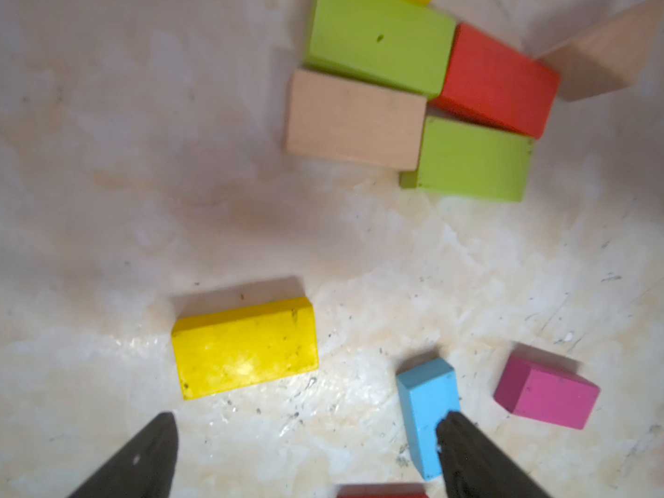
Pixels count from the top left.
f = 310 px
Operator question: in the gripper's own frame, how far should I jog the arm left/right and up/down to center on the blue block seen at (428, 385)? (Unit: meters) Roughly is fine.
0.06 meters to the right / 0.04 meters down
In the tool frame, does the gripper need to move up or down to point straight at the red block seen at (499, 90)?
up
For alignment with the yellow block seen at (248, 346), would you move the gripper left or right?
left
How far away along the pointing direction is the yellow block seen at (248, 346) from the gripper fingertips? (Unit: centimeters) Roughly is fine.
4 centimeters
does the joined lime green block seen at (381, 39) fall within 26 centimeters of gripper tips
yes
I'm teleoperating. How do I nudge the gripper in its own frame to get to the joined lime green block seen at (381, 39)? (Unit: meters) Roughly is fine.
0.03 meters to the right / 0.10 meters up / 0.09 meters forward
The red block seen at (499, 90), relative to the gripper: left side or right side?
right
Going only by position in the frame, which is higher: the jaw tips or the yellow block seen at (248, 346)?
the yellow block seen at (248, 346)
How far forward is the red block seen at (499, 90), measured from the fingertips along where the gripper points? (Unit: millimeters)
97 millimeters
